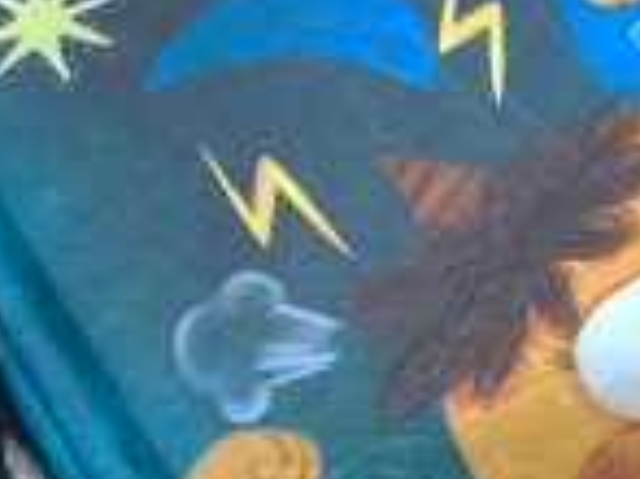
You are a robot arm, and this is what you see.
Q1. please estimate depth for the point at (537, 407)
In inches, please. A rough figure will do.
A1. 4

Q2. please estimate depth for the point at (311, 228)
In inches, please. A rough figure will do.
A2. 4

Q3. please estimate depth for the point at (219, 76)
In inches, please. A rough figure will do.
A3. 4

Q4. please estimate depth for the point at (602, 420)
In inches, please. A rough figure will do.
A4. 4

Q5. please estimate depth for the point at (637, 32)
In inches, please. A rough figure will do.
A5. 5

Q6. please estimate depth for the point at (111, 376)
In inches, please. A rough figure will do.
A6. 4

